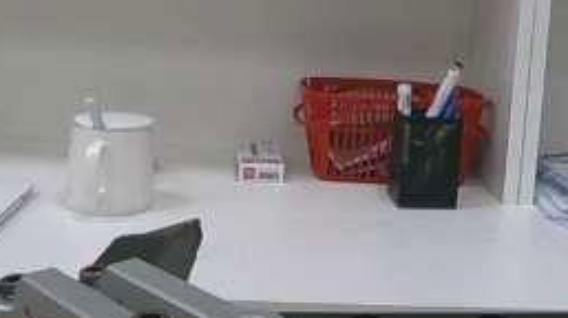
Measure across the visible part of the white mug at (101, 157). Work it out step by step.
True span: about 8.8 cm
Endpoints: (67, 157), (153, 157)
Span in the image = 153 - 67 = 86 px
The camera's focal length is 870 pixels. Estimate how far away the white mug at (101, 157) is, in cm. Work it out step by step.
Depth = focal length * true span / span in the image = 870 * 8.8 / 86 = 89.0 cm
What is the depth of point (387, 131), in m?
1.111
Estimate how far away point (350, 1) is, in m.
1.268
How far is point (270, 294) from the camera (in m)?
0.718
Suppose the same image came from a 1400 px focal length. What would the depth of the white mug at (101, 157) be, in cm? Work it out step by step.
Depth = focal length * true span / span in the image = 1400 * 8.8 / 86 = 143.3 cm
